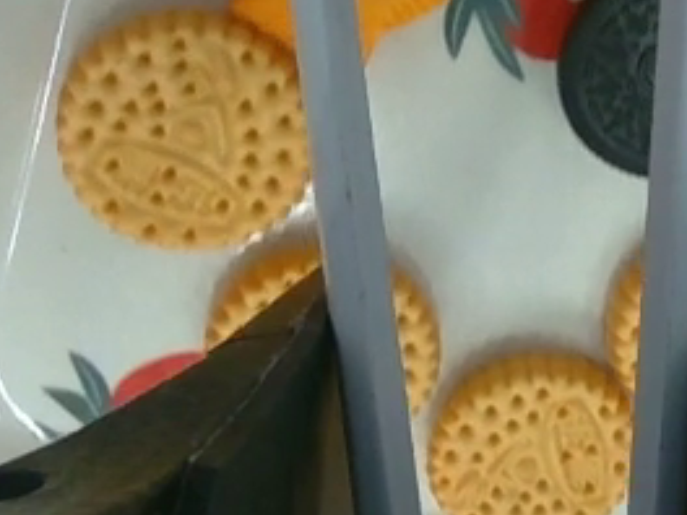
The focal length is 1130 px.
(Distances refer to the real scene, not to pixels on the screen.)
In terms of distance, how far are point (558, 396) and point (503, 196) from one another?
0.046 metres

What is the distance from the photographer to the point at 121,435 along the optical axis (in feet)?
0.305

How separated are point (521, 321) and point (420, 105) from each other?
55 millimetres

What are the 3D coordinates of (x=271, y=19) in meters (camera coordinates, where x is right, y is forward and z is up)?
(-0.013, 0.211, 0.044)

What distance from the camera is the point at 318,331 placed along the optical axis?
0.120 m

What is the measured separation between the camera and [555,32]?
21.9 centimetres

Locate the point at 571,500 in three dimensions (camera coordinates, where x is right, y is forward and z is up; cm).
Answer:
(5.2, 25.8, -5.5)

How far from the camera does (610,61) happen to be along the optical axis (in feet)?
0.685

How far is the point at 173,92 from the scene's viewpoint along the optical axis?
21.4 centimetres

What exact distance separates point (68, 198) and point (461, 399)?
0.300 feet

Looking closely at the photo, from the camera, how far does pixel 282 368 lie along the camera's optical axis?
0.106 metres

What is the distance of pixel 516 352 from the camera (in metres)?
0.251

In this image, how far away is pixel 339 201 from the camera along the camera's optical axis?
12.2 cm

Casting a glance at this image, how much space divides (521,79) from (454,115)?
1.6cm

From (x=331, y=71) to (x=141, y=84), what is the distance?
10.3cm

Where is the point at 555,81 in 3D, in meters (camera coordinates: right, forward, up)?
(0.043, 0.223, 0.036)

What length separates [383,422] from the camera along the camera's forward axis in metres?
0.126

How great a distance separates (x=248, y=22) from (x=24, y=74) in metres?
0.044
